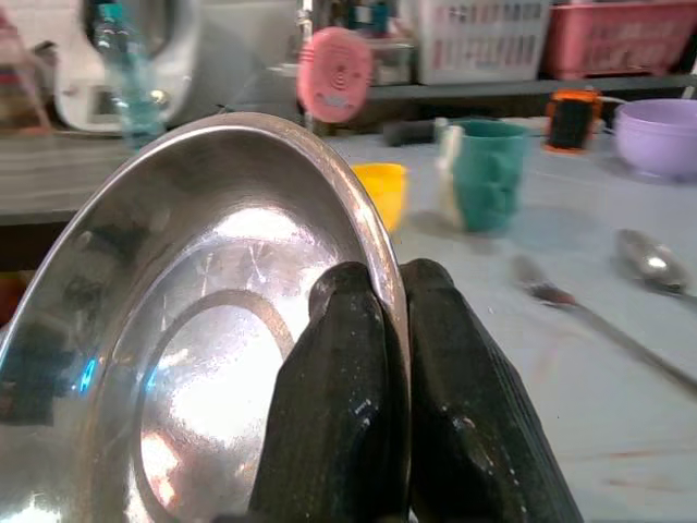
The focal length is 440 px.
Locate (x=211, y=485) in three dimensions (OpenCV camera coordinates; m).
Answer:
(-0.039, 0.065, 0.125)

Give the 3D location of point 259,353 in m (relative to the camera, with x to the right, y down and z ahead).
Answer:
(-0.027, 0.029, 0.133)

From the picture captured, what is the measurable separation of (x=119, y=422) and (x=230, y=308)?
2.35 inches

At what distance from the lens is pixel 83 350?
0.166 m

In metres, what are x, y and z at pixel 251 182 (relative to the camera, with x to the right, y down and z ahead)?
(-0.032, -0.024, 0.143)

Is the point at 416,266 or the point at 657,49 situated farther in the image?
the point at 657,49

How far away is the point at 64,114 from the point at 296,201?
3.214 ft

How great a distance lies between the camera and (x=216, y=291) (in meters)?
0.155

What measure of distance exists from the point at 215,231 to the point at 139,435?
0.245ft

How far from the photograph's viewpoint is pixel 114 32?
2.303 feet

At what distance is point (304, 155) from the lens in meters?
0.106

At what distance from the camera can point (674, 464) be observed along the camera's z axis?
0.198 m

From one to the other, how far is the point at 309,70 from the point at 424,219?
418mm

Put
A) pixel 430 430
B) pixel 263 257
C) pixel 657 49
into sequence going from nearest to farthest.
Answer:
pixel 430 430
pixel 263 257
pixel 657 49

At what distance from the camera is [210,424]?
0.134m

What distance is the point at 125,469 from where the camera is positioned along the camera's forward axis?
0.148 metres

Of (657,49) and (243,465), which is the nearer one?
(243,465)

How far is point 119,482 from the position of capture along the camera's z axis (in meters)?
0.147

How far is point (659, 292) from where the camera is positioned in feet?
1.077

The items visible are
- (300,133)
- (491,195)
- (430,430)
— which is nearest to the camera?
(430,430)

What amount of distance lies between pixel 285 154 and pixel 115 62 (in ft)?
2.489

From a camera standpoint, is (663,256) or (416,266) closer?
(416,266)

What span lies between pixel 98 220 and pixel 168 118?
0.804m
